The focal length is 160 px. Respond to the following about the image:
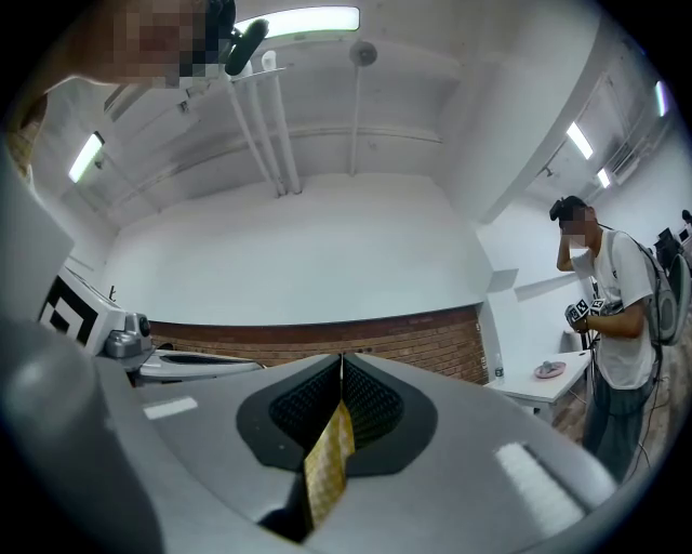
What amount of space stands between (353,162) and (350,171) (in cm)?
11.2

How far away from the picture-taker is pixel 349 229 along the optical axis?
142.8cm

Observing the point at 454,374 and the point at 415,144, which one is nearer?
the point at 454,374

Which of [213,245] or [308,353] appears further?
[213,245]

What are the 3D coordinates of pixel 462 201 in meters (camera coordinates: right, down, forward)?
(1.233, -0.765, 1.428)

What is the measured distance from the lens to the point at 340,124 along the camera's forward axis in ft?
4.347

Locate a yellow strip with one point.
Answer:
(330,463)

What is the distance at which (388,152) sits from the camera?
1545 millimetres

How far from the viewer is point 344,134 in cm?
134.9

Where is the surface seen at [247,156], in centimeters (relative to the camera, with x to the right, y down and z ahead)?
(-106.3, -127.4, 138.1)

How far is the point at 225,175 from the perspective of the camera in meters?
1.509

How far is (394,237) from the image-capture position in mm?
1406

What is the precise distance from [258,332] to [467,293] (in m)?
1.791

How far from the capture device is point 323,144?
1.425 meters

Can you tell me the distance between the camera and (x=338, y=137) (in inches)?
54.15

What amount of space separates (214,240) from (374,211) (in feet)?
5.365

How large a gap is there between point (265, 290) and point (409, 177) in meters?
2.012
